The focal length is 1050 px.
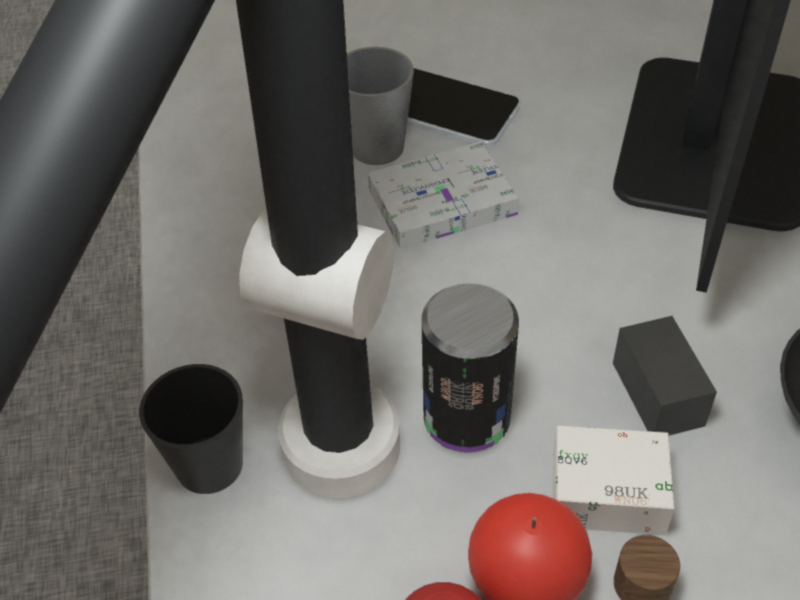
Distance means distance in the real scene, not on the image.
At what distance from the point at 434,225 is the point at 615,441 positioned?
0.268 m

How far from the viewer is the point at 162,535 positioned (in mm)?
742

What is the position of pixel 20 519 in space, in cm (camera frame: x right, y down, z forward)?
(-53.5, 30.9, 148.0)

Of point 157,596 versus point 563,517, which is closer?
point 563,517

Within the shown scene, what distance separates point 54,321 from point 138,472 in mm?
345

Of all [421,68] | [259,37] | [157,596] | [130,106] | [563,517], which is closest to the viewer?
[130,106]

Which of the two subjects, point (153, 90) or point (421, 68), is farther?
point (421, 68)

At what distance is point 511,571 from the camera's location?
2.123ft

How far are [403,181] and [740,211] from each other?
298 mm

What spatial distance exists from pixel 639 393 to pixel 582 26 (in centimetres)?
50.1

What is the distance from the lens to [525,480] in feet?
2.502

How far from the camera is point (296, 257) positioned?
0.594 meters

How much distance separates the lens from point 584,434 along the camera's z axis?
0.743m

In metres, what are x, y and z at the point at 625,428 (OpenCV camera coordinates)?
(0.170, 0.097, 0.790)

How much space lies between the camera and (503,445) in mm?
783

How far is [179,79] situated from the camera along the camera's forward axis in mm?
1089

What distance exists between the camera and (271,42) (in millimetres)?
491
